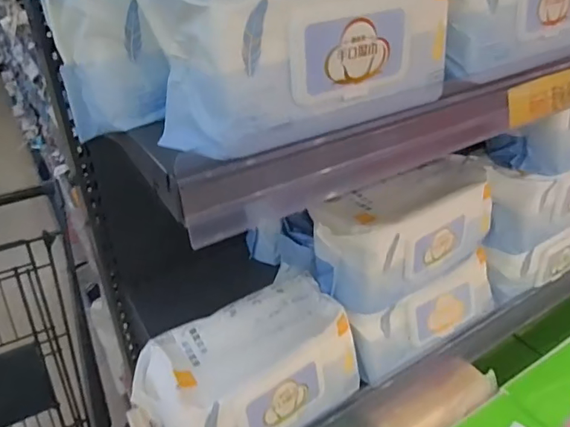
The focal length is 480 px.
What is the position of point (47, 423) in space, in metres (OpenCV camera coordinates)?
(-0.509, 0.448, 1.052)

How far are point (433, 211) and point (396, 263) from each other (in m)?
0.07

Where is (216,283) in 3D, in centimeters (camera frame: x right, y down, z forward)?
(-10.6, 10.6, 74.0)

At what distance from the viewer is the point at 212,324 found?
19.55 inches

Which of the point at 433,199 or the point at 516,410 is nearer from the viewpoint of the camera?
the point at 433,199

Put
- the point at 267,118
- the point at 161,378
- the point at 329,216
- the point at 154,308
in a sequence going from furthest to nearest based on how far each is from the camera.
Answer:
the point at 154,308
the point at 329,216
the point at 161,378
the point at 267,118

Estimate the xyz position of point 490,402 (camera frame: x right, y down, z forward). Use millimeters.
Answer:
(239, 219, 574)

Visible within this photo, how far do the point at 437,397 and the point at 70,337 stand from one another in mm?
797

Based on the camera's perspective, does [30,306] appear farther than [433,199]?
Yes

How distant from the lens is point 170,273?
0.72 m

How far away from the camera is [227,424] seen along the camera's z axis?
17.08 inches

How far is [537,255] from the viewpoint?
0.60m

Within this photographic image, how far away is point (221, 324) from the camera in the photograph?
49.6 centimetres

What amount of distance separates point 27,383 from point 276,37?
102.4cm

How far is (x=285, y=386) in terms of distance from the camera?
0.46 metres

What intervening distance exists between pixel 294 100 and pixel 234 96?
42 mm

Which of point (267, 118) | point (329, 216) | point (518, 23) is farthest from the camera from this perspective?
point (329, 216)

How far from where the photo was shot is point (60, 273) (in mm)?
1027

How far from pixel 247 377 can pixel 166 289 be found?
316 mm

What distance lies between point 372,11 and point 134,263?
0.53m

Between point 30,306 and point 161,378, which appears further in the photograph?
point 30,306

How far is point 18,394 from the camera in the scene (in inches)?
40.18

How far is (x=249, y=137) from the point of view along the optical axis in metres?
0.30
